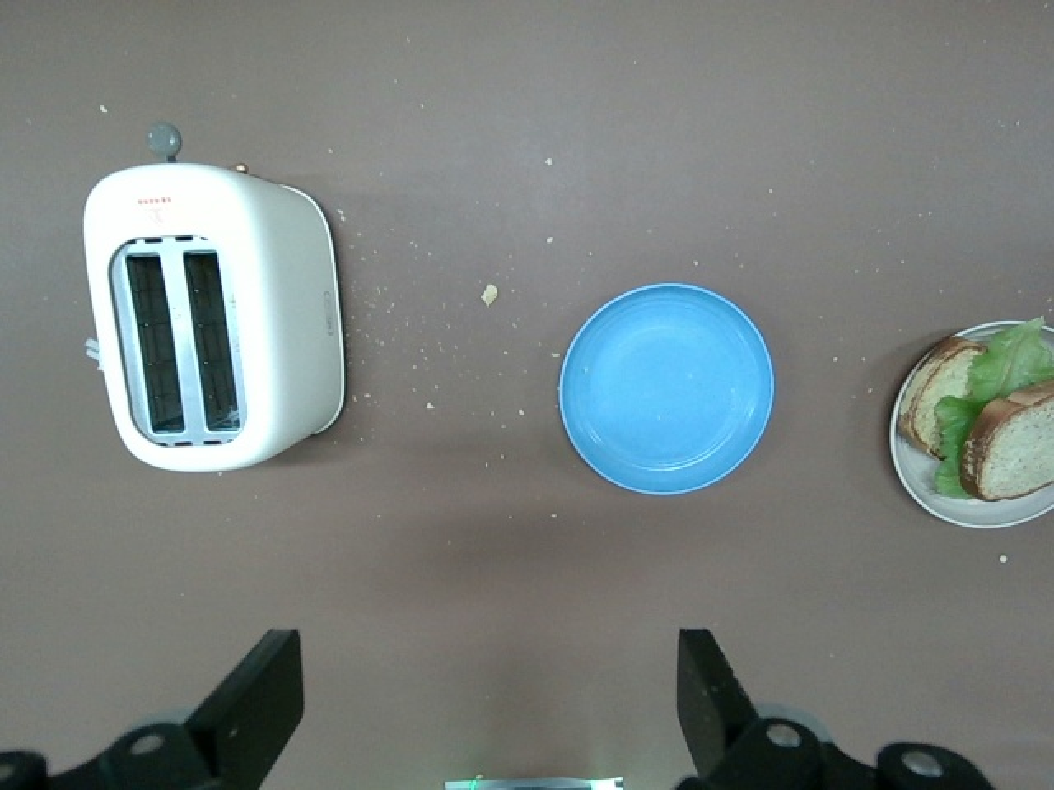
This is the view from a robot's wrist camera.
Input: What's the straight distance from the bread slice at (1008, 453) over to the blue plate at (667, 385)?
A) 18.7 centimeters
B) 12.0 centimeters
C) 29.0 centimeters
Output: C
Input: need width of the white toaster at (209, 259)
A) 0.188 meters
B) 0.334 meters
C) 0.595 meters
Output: A
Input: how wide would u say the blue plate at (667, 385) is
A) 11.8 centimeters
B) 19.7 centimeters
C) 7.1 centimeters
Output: B
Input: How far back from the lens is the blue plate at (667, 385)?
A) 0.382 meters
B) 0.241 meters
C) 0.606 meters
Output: C
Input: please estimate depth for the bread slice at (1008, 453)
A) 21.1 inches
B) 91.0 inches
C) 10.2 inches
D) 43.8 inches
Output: A
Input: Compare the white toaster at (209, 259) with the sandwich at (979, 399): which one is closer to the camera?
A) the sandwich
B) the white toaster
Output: B
